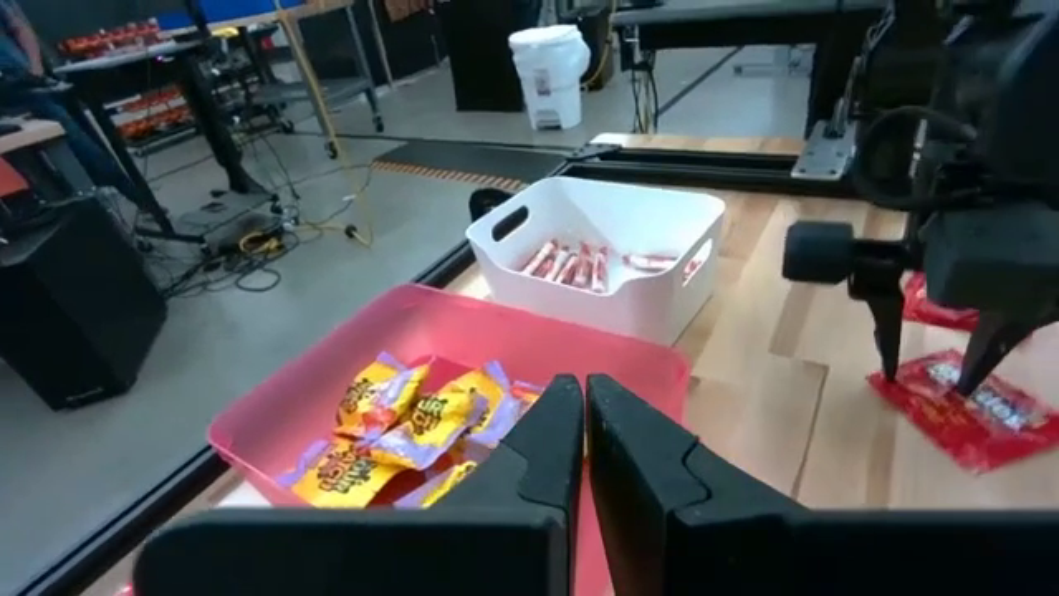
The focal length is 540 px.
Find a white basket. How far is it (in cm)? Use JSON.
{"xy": [641, 221], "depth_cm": 50.6}
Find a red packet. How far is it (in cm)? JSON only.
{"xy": [995, 427], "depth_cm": 31.6}
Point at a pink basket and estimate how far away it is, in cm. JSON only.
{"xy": [421, 323], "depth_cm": 45.3}
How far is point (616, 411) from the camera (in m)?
0.086
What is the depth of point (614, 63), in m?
4.215
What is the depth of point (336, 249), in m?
2.798
